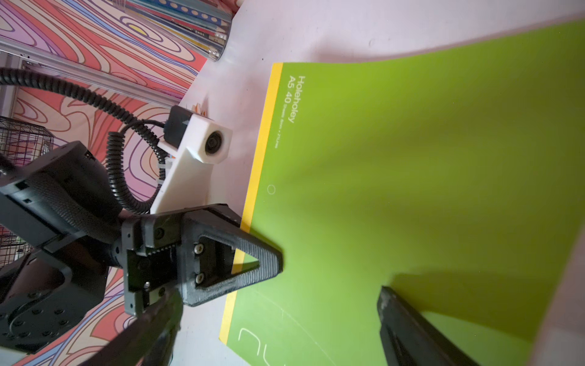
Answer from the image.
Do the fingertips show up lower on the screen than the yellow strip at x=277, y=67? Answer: yes
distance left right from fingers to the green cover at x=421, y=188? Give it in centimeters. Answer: right: 6.1 cm
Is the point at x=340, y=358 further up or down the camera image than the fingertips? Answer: down
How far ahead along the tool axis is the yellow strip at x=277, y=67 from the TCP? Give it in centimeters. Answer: about 11.9 cm
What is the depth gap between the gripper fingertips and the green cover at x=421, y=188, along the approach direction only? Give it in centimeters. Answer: about 2.0 cm
